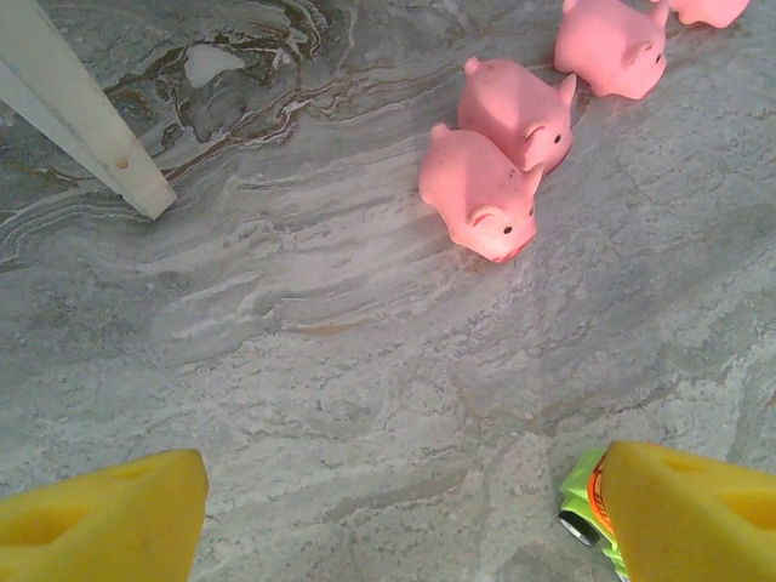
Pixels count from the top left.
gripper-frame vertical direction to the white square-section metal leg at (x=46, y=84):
up
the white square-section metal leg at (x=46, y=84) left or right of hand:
left
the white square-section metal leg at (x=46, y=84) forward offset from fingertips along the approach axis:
4 cm
